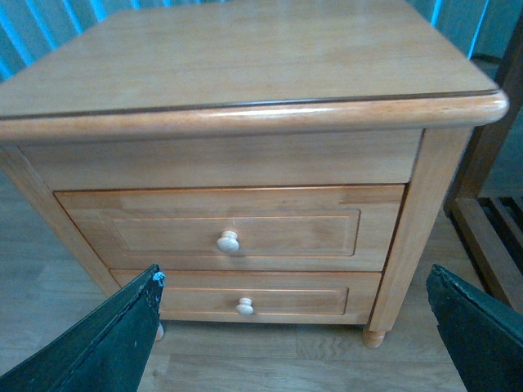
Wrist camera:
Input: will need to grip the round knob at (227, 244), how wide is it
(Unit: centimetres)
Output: Around 2.3 cm.
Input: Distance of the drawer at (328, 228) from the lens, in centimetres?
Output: Around 35.6 cm.
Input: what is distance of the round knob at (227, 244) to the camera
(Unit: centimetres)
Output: Around 36.0 cm.
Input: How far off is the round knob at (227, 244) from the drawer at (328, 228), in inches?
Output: Around 4.4 in.
